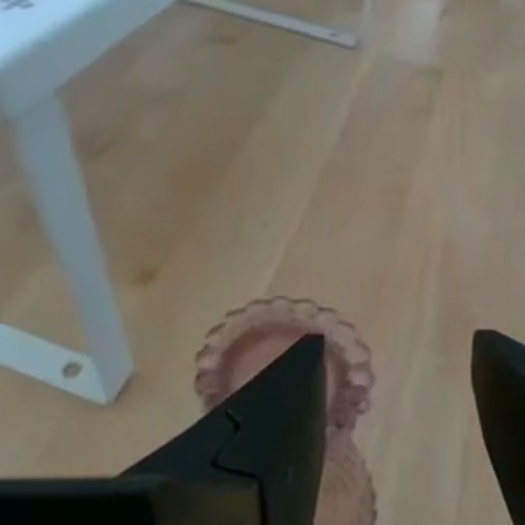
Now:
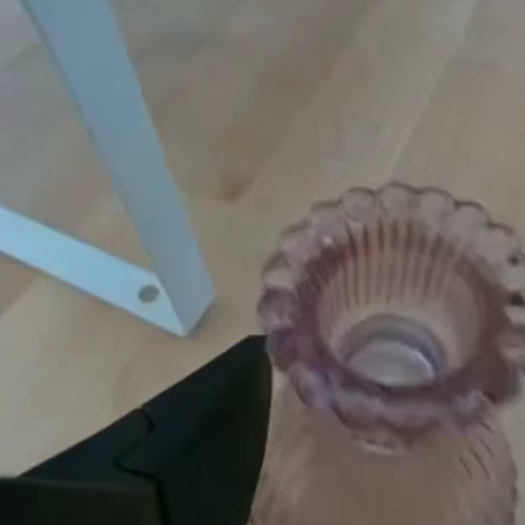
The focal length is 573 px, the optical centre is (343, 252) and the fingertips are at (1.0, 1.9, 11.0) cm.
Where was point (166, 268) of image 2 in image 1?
[95, 346]
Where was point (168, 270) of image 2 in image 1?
[96, 348]
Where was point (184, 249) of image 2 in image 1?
[110, 330]
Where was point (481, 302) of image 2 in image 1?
[335, 370]
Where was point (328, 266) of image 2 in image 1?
[238, 352]
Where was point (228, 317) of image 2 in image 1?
[144, 388]
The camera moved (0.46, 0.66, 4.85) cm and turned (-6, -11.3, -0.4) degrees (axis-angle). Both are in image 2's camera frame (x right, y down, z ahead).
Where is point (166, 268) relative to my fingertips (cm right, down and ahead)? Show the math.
Same point in image 1: (95, 346)
Lens distortion: small
With the camera's turn undone = (95, 346) rotated by (6, 11.3, 0.4) degrees = (222, 280)
Parallax in x = 222 - 166 = 56 px
Pixels from centre = 222 - 343 = -121 px
Depth = (focal length · move right - pixels from centre · move ahead) / parallax = (573 · 0.46 - (-121) · 4.85) / 56 = (263.58 - (-586.85)) / 56 = 850.43 / 56 = 15.2 cm
Right of the camera = (x - centre x) · depth / focal length = (166 - 343) · 15.2 / 573 = -4.7 cm
Down from the camera = (y - centre y) · depth / focal length = (268 - 252) · 15.2 / 573 = 0.4 cm
From the fingertips = (right, down, depth) - fingertips = (-4.7, 0.4, 15.2) - (1.0, 1.9, 11.0) = (-5.7, -1.5, 4.2) cm
Would the fingertips close on that exact spot? no
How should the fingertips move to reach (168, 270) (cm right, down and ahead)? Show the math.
Same point in image 1: (96, 348)
Lens distortion: small
With the camera's turn undone = (96, 348) rotated by (6, 11.3, 0.4) degrees = (223, 282)
Parallax in x = 223 - 168 = 55 px
Pixels from centre = 223 - 343 = -120 px
Depth = (focal length · move right - pixels from centre · move ahead) / parallax = (573 · 0.46 - (-120) · 4.85) / 55 = (263.58 - (-582)) / 55 = 845.58 / 55 = 15.4 cm
Right of the camera = (x - centre x) · depth / focal length = (168 - 343) · 15.4 / 573 = -4.7 cm
Down from the camera = (y - centre y) · depth / focal length = (270 - 252) · 15.4 / 573 = 0.5 cm
From the fingertips = (right, down, depth) - fingertips = (-4.7, 0.5, 15.4) - (1.0, 1.9, 11.0) = (-5.7, -1.4, 4.4) cm
Would the fingertips close on that exact spot? no
